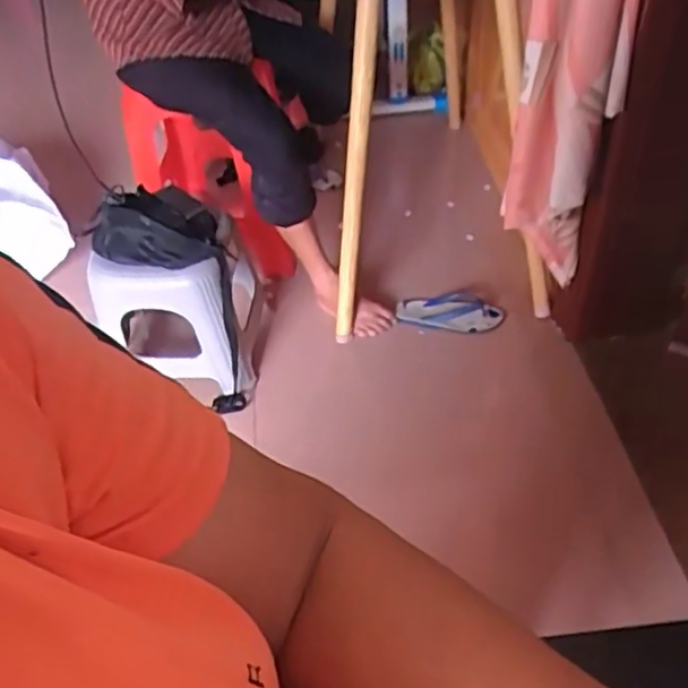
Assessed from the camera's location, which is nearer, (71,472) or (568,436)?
(71,472)

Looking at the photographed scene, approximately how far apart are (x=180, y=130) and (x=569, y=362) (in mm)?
1142

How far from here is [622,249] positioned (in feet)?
4.441

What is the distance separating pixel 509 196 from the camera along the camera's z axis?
1.332m

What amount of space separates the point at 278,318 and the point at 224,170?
543 millimetres

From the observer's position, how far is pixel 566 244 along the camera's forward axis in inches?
53.98

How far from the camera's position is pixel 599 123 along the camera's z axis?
1125 millimetres

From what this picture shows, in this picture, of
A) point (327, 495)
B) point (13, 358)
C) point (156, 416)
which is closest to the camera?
point (13, 358)

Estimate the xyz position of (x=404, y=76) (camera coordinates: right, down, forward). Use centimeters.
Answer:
(19.0, -82.4, 220.6)

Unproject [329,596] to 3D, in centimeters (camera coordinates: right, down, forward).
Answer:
(-0.6, 11.2, 30.0)

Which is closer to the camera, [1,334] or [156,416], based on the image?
[1,334]

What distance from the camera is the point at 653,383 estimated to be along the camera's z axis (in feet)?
4.836

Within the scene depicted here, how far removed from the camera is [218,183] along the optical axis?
6.357 feet

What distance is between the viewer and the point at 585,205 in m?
1.238

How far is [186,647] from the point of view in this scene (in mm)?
210

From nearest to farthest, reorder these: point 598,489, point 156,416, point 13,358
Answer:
point 13,358
point 156,416
point 598,489

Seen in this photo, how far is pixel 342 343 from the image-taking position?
158.5 cm

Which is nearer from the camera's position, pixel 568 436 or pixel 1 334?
pixel 1 334

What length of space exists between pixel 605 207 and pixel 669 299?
29.1 cm

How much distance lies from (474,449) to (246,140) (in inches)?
31.14

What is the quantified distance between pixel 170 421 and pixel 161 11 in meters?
1.261

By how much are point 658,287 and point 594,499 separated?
0.461m

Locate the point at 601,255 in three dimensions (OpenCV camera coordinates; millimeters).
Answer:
(504, -172, 1357)
